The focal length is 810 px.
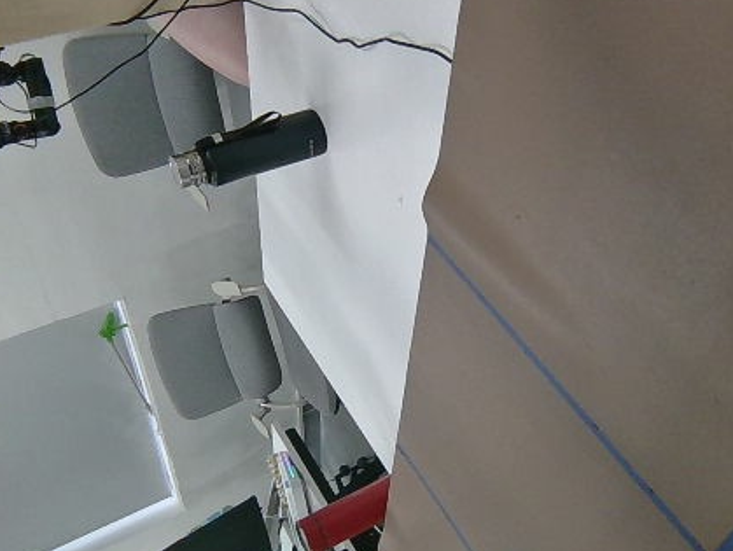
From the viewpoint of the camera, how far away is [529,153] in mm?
626

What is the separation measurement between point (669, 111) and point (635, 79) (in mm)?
32

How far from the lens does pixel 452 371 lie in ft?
2.892

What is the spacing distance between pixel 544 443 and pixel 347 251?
63.1cm

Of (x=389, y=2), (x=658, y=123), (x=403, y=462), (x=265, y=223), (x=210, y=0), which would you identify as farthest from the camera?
(x=265, y=223)

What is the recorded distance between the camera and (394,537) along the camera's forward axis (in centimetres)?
127.9

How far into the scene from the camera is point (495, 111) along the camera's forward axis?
2.115 feet

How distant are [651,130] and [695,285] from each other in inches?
4.09

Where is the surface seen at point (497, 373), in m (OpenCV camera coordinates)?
(0.130, 0.097, 0.790)

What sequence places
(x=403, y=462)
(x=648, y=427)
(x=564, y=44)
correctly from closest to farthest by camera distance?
1. (x=564, y=44)
2. (x=648, y=427)
3. (x=403, y=462)

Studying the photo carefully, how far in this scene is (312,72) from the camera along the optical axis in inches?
47.29

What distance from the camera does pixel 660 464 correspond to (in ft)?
1.993

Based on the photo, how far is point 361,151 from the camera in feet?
3.763

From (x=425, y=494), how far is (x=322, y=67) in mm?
613

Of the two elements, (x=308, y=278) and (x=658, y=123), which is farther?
(x=308, y=278)

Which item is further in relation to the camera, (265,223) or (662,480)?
(265,223)

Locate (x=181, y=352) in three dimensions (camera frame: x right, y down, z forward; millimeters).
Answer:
(-692, 289, 3045)

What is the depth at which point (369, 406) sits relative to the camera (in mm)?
1477

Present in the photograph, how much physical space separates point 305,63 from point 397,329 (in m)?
0.420

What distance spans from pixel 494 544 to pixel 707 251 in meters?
0.561

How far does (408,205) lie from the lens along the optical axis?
107.7 centimetres

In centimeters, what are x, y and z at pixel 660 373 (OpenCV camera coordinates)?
(21.2, 7.1, 57.3)

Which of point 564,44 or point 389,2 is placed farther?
point 389,2
